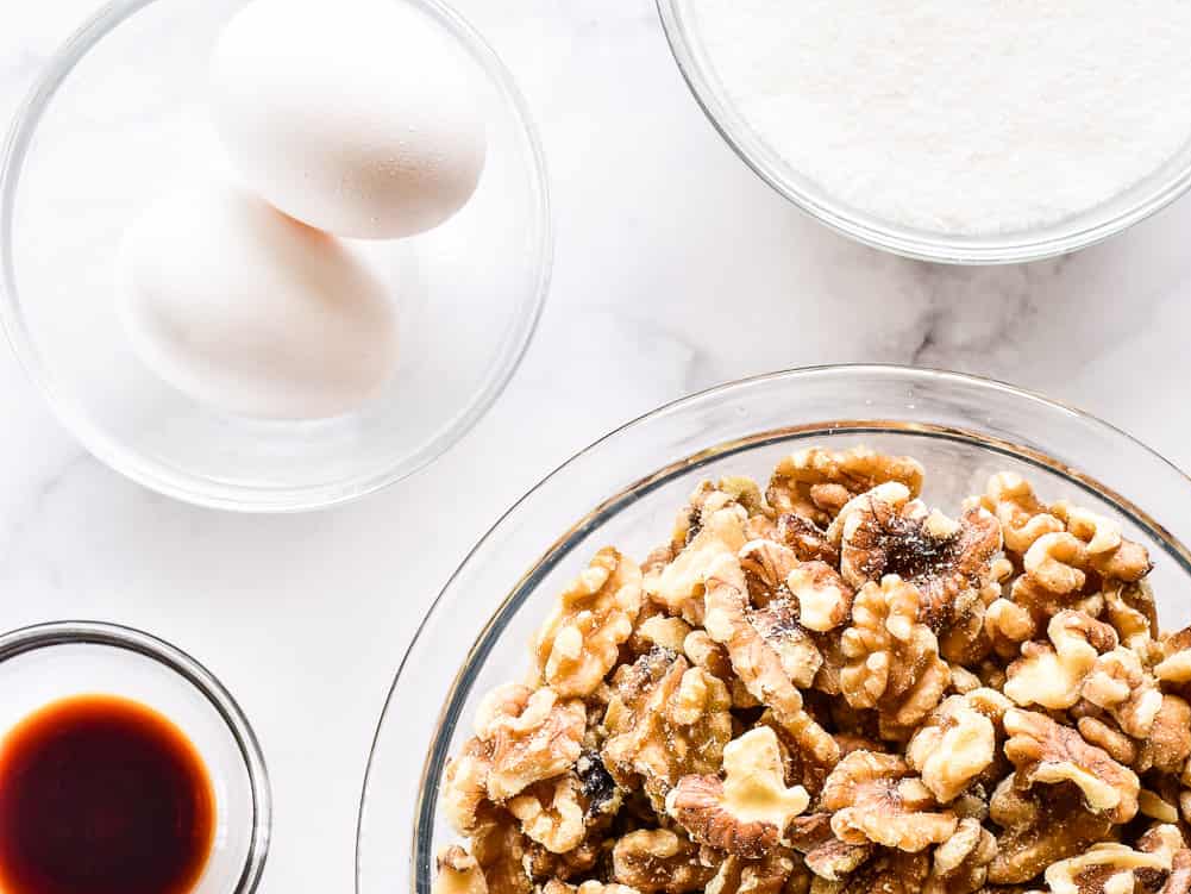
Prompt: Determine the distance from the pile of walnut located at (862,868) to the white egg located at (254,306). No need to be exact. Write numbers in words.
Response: Sixteen centimetres

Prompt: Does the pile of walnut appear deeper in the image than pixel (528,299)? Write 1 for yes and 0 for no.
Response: 0

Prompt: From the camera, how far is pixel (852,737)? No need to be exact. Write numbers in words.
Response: Forty-seven centimetres

